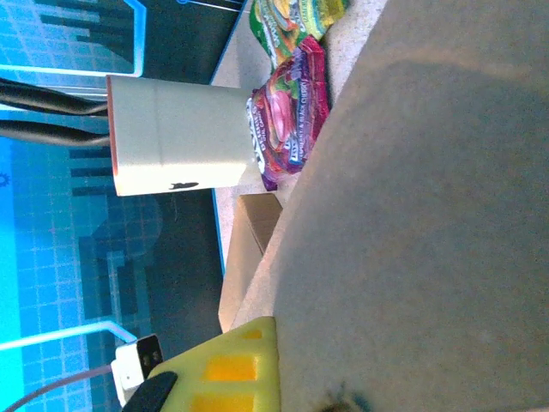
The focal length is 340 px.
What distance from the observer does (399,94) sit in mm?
64

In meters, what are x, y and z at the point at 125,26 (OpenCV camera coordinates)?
(-0.259, -0.316, 0.573)

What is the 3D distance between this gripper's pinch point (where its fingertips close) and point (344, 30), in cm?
29.2

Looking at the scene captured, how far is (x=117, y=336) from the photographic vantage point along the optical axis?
0.712 metres

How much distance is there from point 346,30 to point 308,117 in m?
0.082

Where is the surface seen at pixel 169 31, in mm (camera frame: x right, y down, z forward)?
(-192, -322, 601)

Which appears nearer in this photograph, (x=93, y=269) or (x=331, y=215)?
(x=331, y=215)

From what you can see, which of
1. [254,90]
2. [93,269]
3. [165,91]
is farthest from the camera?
[93,269]

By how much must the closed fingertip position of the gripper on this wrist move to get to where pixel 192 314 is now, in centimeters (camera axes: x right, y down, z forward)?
(-19.5, 21.0, 68.7)

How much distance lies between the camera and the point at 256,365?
6.9cm

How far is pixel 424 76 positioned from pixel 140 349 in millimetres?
341

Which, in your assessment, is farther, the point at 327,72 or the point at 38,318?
the point at 38,318

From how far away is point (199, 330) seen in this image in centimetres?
77.9

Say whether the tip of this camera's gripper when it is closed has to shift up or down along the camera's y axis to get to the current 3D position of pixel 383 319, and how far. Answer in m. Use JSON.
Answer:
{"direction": "up", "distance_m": 0.017}

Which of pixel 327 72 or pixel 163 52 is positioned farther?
pixel 163 52

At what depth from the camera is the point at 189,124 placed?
0.407 meters

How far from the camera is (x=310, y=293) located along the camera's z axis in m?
0.073

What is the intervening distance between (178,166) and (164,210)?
0.418 metres

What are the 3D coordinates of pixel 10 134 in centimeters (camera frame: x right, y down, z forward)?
(-27.7, -7.8, 34.7)

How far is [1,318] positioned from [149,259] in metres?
0.288

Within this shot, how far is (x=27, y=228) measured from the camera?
0.680m

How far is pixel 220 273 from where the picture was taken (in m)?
0.822

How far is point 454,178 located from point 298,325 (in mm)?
44

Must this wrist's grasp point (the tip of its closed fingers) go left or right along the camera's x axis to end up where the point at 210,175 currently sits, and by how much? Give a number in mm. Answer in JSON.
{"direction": "left", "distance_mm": 87}

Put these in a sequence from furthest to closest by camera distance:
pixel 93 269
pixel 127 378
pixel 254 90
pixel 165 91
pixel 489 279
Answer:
1. pixel 93 269
2. pixel 254 90
3. pixel 165 91
4. pixel 127 378
5. pixel 489 279

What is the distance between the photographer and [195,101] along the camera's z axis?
414 mm

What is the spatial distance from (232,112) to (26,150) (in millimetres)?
544
